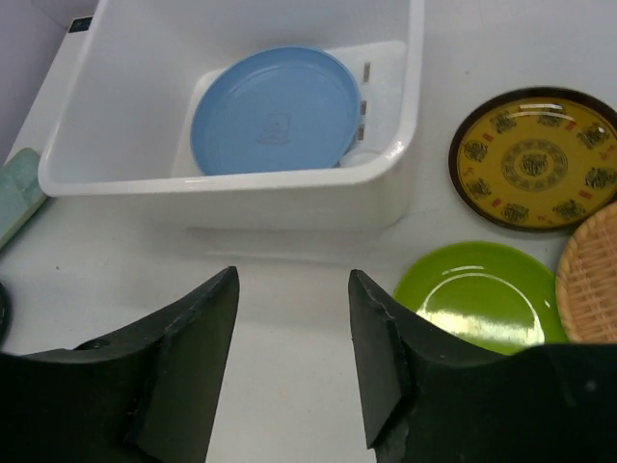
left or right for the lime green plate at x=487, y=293 My answer: right.
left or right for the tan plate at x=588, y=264 My answer: right.
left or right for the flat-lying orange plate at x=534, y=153 My answer: right.
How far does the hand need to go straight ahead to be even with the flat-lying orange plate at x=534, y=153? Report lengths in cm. The flat-lying orange plate at x=534, y=153: 20.8 cm.
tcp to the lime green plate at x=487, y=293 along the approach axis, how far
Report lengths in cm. Around 9.1 cm forward.
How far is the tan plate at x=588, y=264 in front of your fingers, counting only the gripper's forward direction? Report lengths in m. 0.092 m more.
